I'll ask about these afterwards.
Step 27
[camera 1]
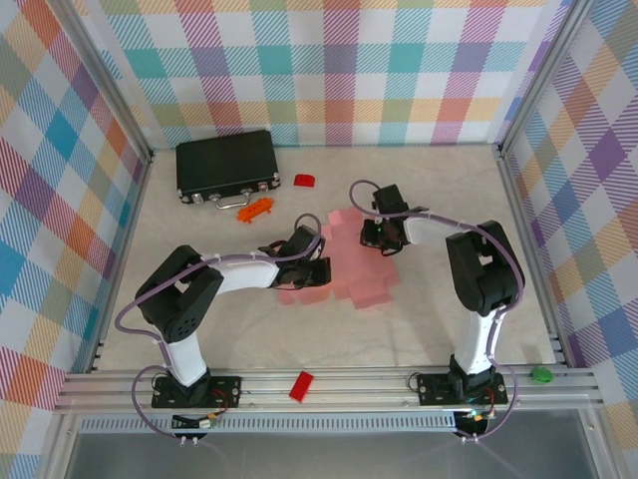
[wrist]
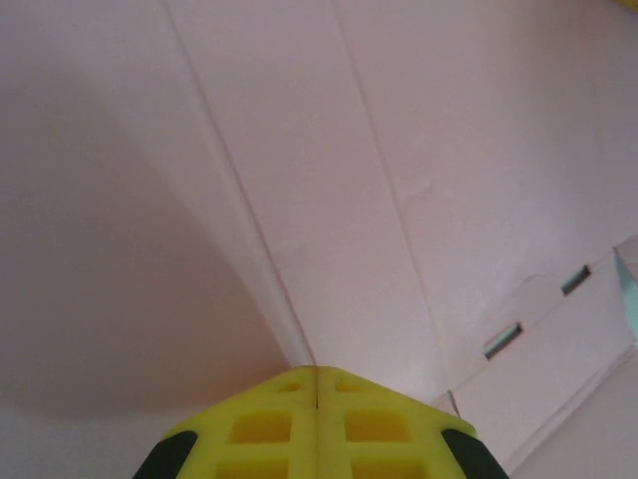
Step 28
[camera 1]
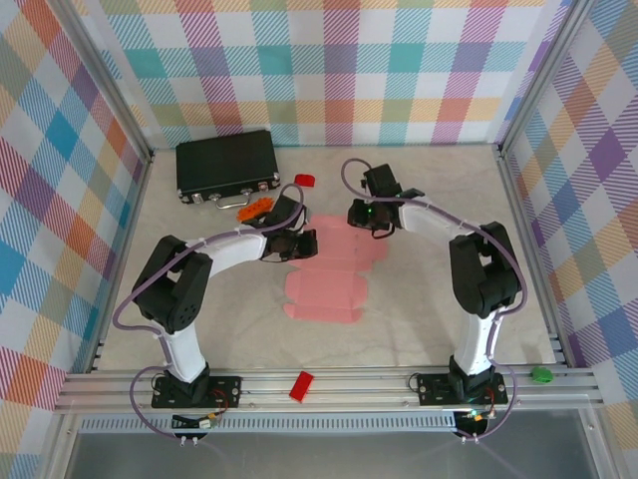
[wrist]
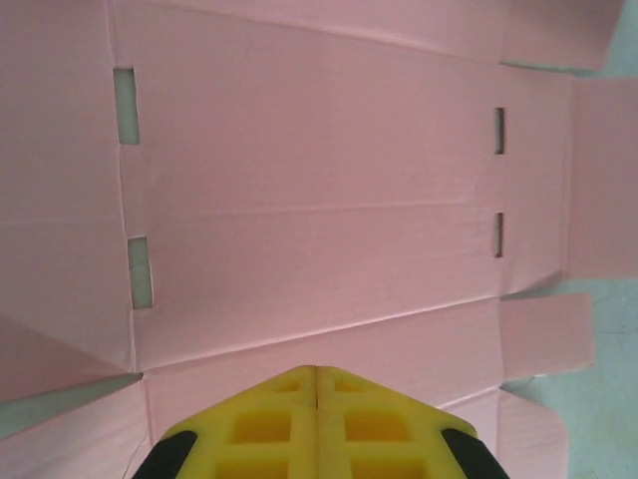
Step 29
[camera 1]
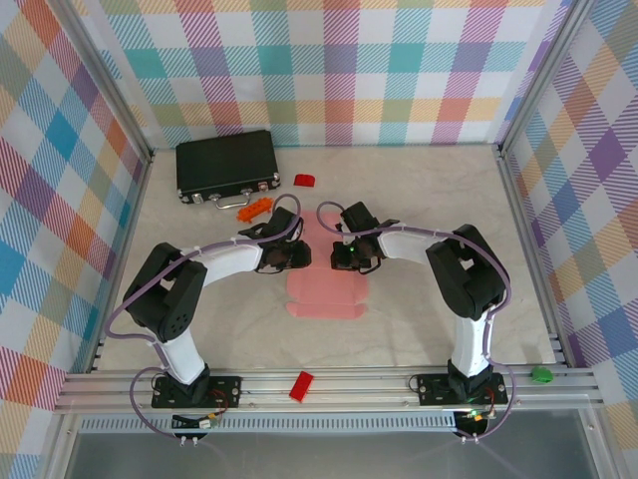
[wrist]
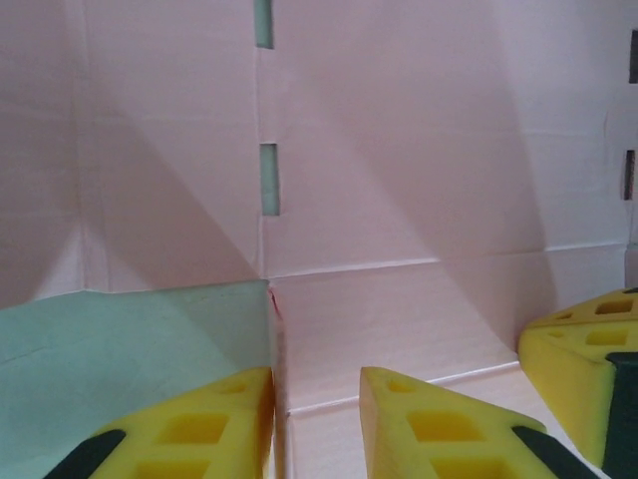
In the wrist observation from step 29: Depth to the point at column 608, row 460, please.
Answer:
About 106 millimeters.
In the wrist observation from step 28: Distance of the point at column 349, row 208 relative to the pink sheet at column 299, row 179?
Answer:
It's about 21 millimeters.
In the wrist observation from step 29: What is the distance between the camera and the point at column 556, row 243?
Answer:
Looks like 146 millimeters.
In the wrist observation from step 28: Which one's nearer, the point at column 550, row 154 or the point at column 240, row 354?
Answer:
The point at column 240, row 354 sits closer.
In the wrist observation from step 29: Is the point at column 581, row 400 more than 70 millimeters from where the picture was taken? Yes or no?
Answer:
yes
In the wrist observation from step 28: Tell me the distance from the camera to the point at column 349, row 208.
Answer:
I'd estimate 138 millimeters.
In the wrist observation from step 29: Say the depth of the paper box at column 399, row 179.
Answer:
It's about 122 millimeters away.
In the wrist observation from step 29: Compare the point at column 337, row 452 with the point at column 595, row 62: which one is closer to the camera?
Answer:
The point at column 337, row 452 is in front.
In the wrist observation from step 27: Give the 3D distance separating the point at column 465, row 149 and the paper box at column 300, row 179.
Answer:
58 millimeters
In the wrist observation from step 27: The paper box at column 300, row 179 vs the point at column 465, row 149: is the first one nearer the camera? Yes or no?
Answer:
yes
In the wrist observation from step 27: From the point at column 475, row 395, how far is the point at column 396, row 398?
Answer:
Around 75 millimeters.
